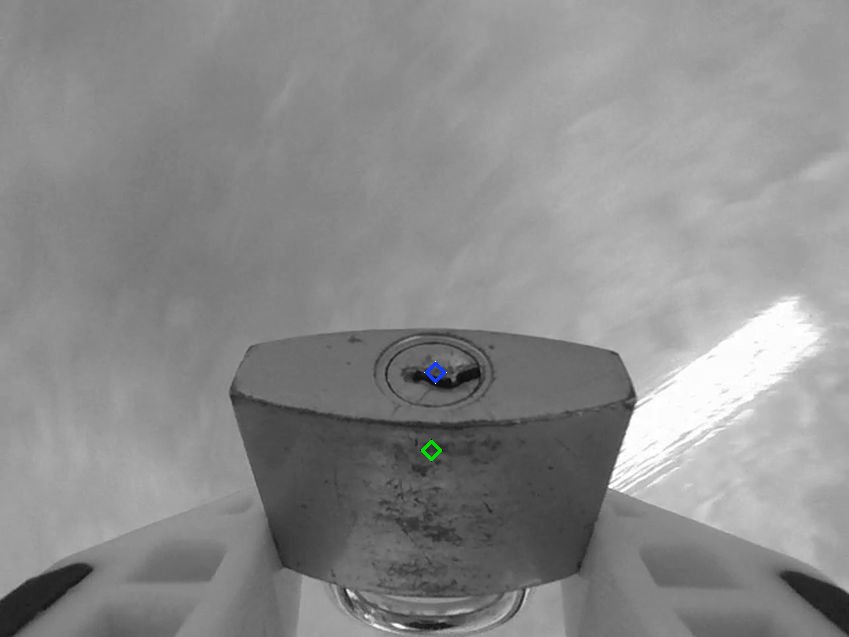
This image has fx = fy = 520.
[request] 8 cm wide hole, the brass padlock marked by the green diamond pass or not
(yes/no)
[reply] Yes.
